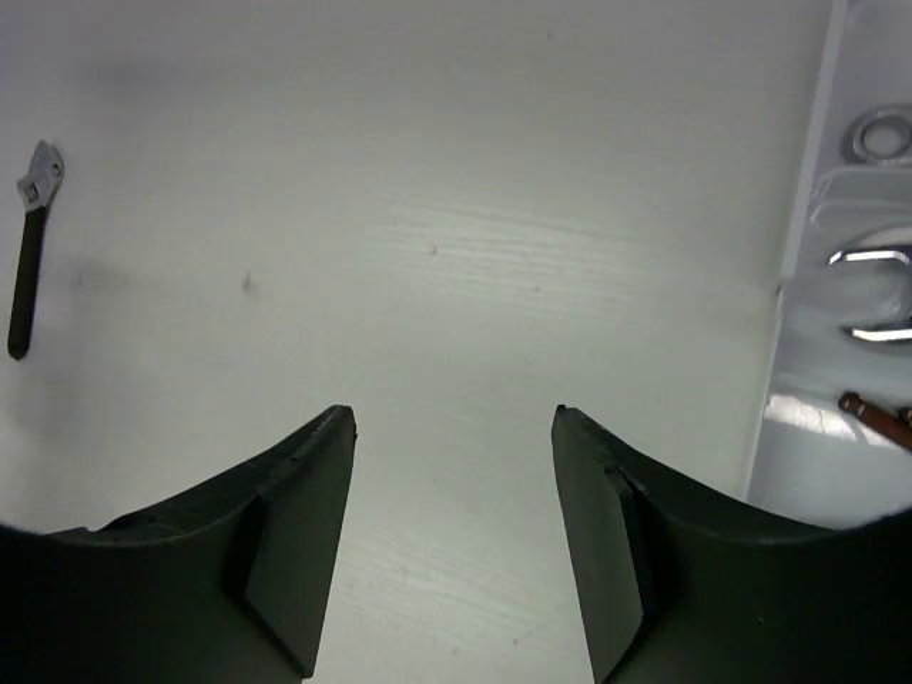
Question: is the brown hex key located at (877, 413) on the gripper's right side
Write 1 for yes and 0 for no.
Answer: 1

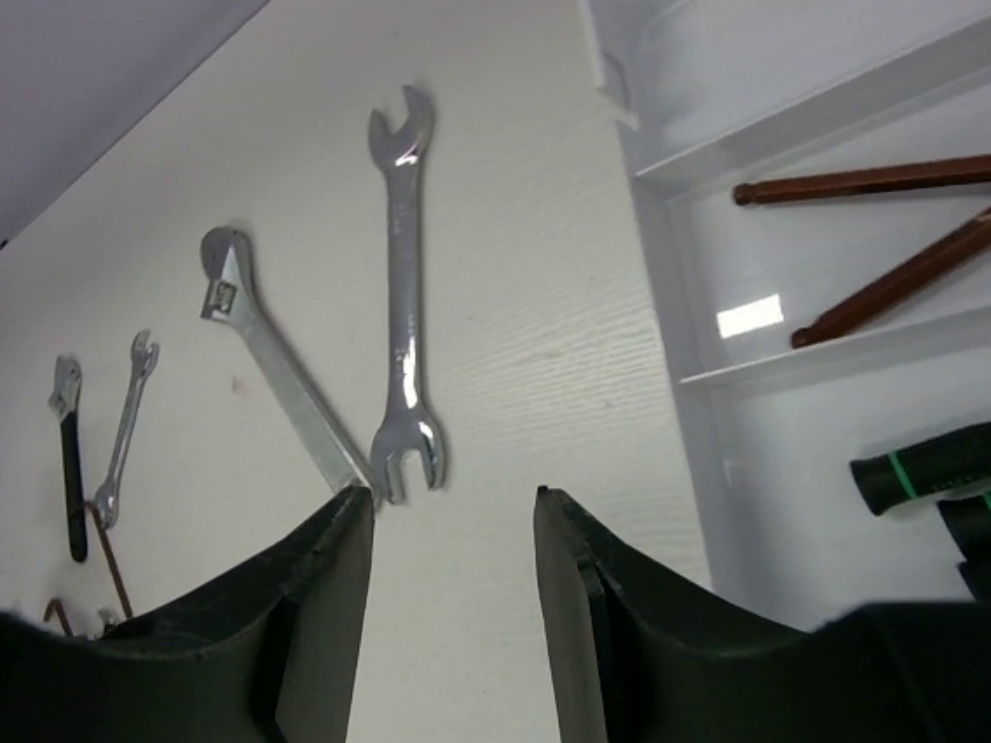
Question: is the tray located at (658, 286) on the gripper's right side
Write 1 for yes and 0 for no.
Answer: 1

